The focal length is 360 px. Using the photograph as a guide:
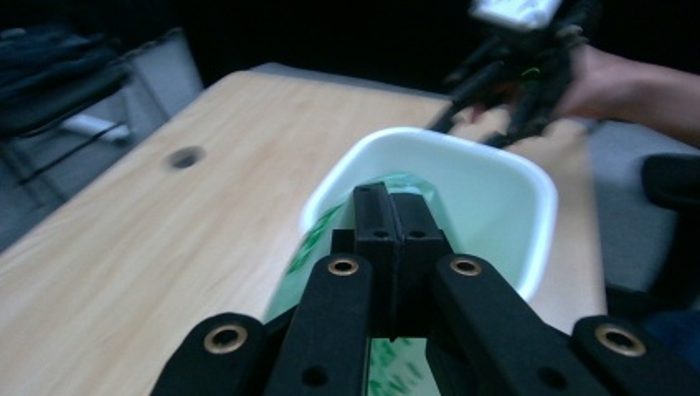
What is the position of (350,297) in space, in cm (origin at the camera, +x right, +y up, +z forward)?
(0.0, -1.8, 6.4)

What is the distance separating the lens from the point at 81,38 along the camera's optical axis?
1.12 m

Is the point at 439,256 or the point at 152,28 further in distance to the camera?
the point at 152,28

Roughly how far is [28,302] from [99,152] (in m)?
1.41

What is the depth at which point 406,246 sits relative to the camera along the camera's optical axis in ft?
0.26

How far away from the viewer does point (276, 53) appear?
1421mm

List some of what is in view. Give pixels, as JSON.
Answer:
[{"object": "bag", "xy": [319, 248]}]

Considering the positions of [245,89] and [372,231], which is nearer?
[372,231]

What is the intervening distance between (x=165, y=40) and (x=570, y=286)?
268.5cm

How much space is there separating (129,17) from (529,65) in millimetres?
2486

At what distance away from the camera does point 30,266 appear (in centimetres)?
38.2

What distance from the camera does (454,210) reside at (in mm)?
263

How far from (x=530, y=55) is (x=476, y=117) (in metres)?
0.07

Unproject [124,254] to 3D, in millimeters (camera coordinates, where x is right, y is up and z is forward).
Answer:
(-244, -61, 386)

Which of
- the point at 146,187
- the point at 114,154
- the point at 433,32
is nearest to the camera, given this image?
the point at 146,187

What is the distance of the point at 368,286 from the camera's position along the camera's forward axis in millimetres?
67

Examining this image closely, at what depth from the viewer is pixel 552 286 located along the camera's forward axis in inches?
13.28

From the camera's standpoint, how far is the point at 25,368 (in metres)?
0.31
